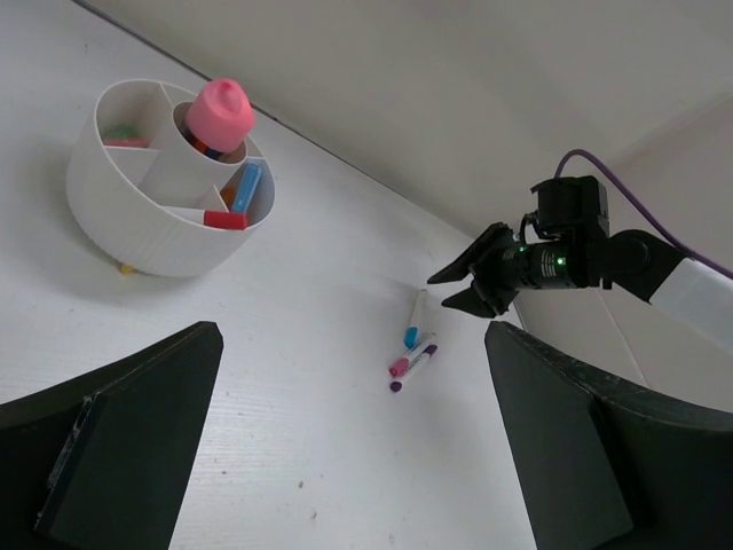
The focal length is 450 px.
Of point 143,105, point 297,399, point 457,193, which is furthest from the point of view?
point 457,193

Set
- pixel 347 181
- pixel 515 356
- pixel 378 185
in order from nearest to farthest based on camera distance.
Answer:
pixel 515 356 → pixel 347 181 → pixel 378 185

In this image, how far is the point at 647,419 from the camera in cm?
6.6

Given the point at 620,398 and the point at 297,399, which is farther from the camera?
the point at 297,399

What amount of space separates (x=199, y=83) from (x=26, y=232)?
0.315 metres

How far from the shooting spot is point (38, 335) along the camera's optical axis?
296mm

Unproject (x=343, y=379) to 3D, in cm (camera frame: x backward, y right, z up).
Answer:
(-47.1, -2.8, -10.3)

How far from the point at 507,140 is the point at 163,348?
2.544ft

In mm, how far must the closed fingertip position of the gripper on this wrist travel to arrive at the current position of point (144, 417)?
68

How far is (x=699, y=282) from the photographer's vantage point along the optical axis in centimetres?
39.4

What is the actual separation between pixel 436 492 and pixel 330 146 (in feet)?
1.763

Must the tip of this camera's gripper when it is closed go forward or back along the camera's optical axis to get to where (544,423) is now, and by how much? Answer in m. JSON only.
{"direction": "back", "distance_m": 0.047}

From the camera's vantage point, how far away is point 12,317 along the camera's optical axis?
0.291m

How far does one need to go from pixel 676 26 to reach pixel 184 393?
82.8cm

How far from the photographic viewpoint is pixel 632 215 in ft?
2.779

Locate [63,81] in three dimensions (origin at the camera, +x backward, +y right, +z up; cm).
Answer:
(-41.3, -28.5, 18.6)

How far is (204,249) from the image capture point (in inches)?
13.44

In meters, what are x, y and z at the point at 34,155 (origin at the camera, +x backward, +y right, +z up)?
(-0.358, -0.270, 0.102)

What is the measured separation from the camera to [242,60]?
60.1 cm

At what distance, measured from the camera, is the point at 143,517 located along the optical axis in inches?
3.94

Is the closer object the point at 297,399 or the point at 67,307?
the point at 67,307

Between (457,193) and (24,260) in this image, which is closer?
(24,260)

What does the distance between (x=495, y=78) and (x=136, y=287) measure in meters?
0.583

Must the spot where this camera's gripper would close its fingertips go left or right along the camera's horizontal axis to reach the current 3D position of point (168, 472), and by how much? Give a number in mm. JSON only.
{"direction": "left", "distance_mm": 45}

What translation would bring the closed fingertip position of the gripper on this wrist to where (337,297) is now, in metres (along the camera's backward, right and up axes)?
(-0.382, -0.032, -0.002)

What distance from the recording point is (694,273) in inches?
15.58

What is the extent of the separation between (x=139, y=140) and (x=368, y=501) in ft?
1.190
